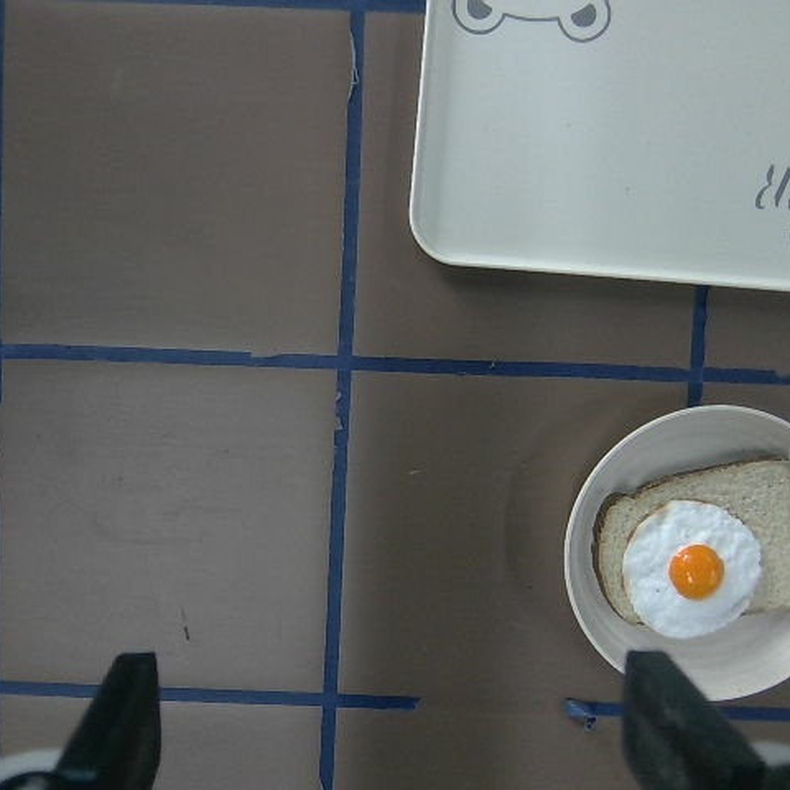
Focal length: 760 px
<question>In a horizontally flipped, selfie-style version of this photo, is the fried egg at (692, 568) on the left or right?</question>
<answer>left</answer>
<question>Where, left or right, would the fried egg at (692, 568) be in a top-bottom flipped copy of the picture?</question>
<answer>right</answer>
